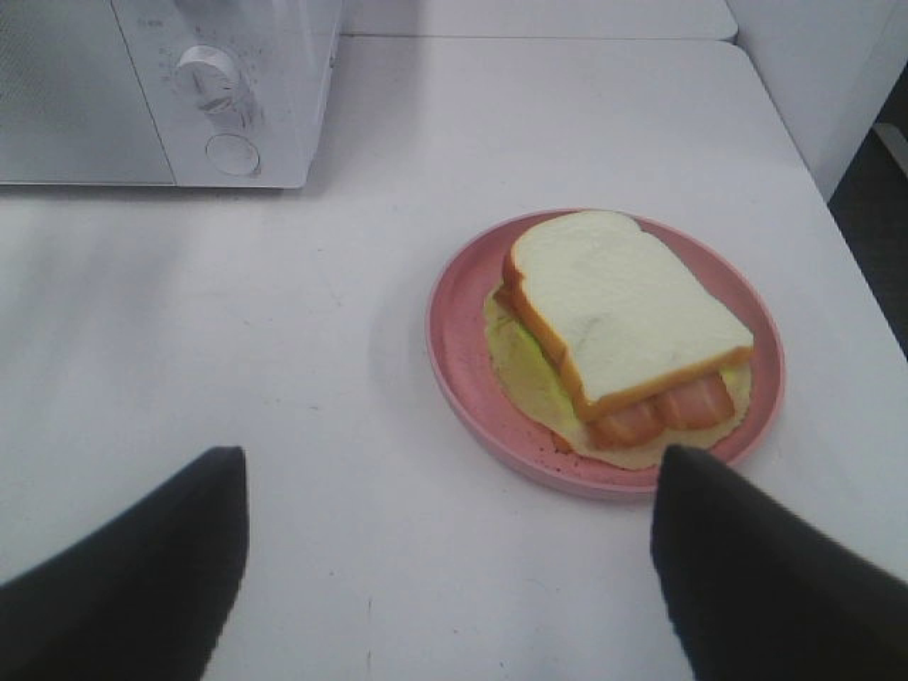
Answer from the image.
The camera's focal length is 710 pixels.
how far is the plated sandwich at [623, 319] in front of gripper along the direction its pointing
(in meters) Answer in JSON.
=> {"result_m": 0.265}
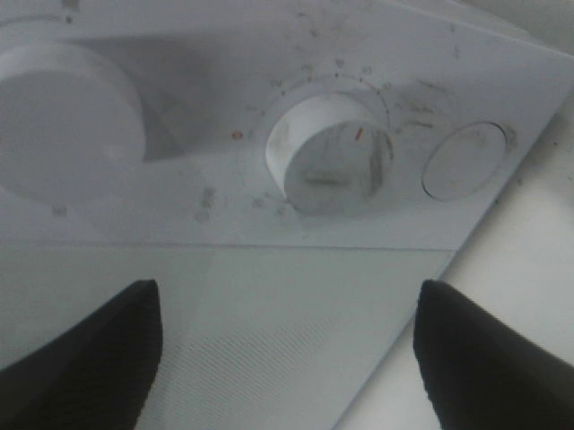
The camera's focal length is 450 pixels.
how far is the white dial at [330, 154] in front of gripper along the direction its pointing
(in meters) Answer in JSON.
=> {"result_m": 0.022}
